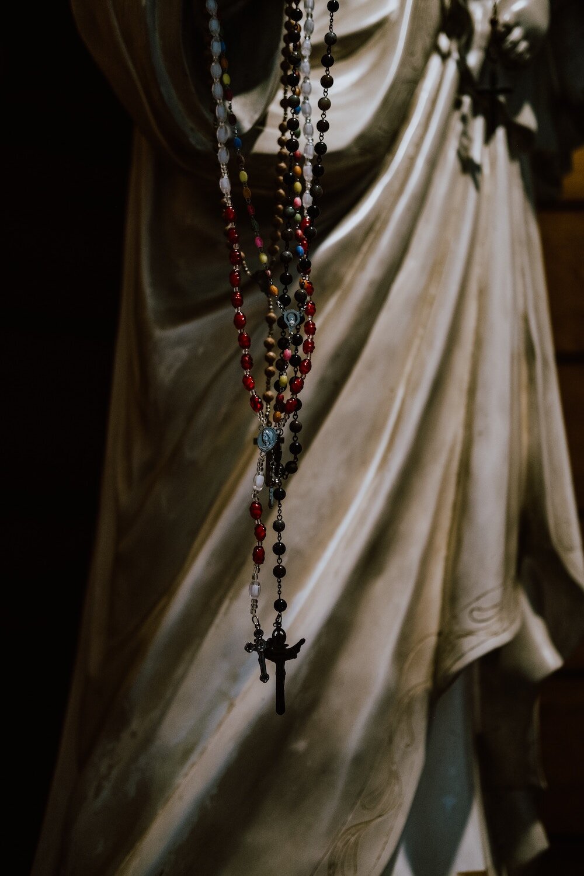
Estimate the distance from the camera to the metal cross pendant at (280, 661). Roughly is fine. Spell it out.
=> Eighty-four centimetres.
How far back from the lens is the point at (326, 670)? Roughly is fine. Spell it out.
=> Ninety centimetres.
depth from camera for the point at (195, 375)
Roughly is fine. Spell it out.
=> Ninety-five centimetres.
Give the depth of the point at (354, 312) relative to the camera. Roughly is fine. Spell it out.
=> Ninety-five centimetres.
What's the camera depth reading for the point at (172, 344)? Roughly is fine. Spell it out.
=> Ninety-five centimetres.
How far is the point at (172, 344) away from the metal cross pendant at (280, 661)? Roughly is fine. Spell it out.
=> Twenty-two centimetres.
For the log: distance between the point at (326, 670) and the point at (195, 375)? Roughly is fine. Spell it out.
=> Twenty centimetres.
